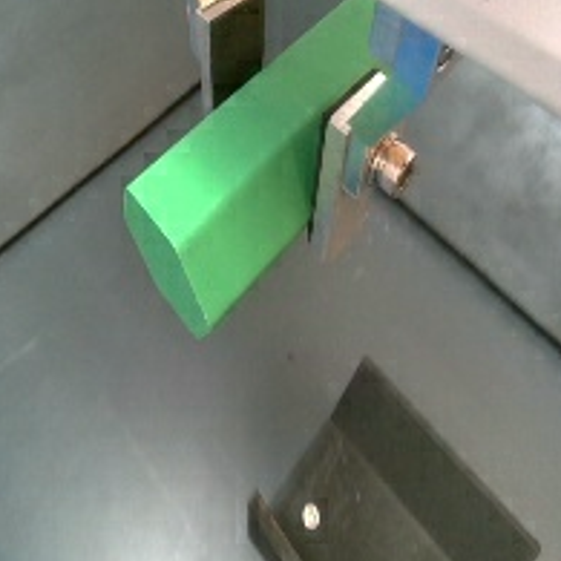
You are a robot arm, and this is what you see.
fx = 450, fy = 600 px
Point 338,487 vs point 53,214: is the first one farther from the camera?
Nope.
Estimate the camera's range to point 306,107. No need to be exact.
~131 mm.
Distance of point 21,211 from the lens? No need to be exact.
~345 mm.
From the camera's point of view, which is nearer: point 280,516 or point 185,237?
Point 185,237.
